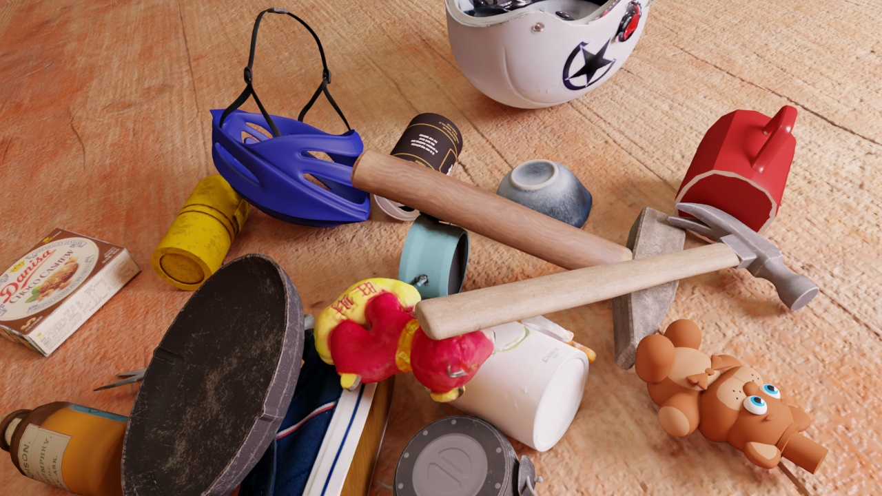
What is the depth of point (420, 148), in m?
0.701
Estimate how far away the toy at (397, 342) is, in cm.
45.5
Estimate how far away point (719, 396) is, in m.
0.408
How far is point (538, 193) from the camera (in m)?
0.637
